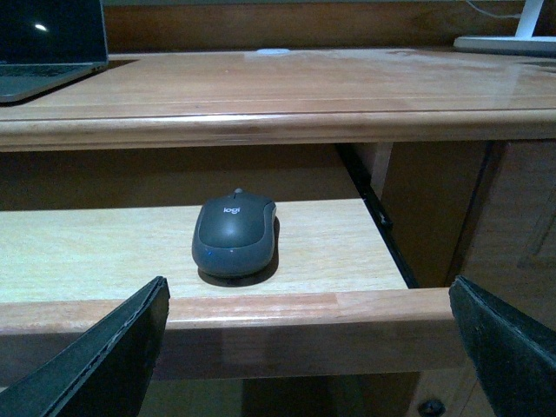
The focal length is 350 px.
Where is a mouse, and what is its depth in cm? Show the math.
Location: (235, 235)
Endpoints: (194, 232), (275, 235)
Apparent size = √((275 − 194)² + (235 − 232)²) = 81 px
True size ≈ 5.5 cm
Distance = focal length × true size / apparent size = 350 × 5.5 / 81 = 23.8 cm
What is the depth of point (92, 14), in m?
0.480
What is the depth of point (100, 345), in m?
0.071
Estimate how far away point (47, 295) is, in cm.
22.2
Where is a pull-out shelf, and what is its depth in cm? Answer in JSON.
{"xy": [88, 252], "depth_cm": 26.2}
